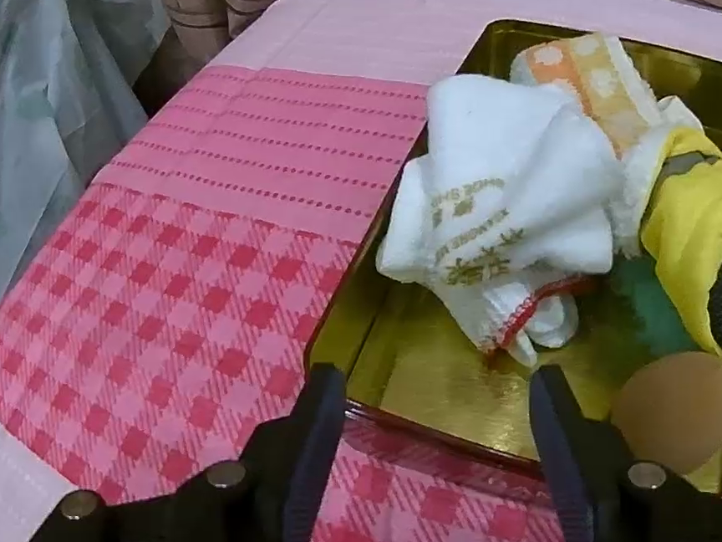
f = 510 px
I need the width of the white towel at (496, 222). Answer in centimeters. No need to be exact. 8
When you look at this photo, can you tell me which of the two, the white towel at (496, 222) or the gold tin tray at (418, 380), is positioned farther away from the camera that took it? gold tin tray
